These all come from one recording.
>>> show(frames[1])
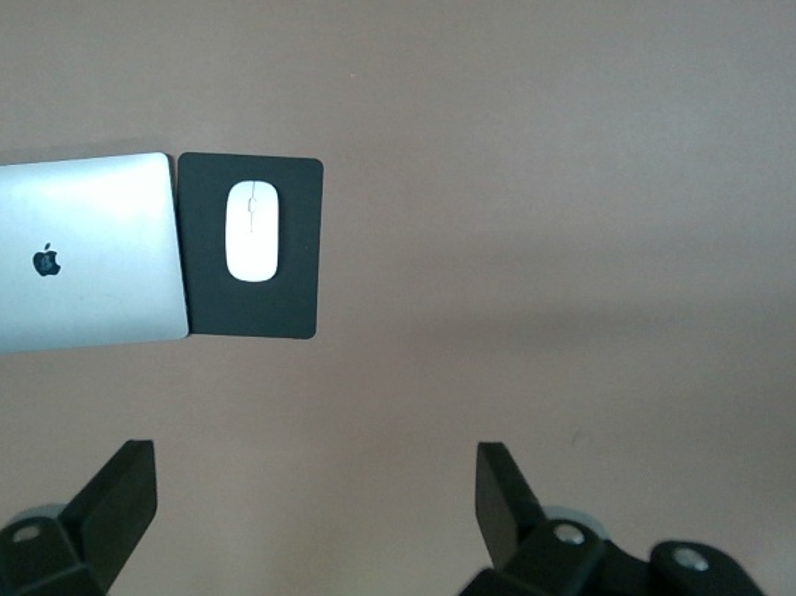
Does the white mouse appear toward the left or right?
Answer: left
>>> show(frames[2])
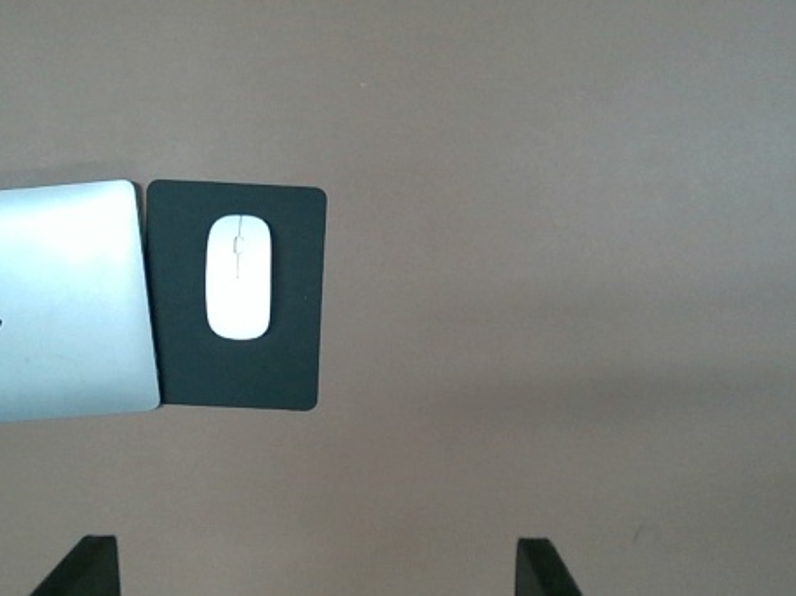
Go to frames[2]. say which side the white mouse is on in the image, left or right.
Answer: left
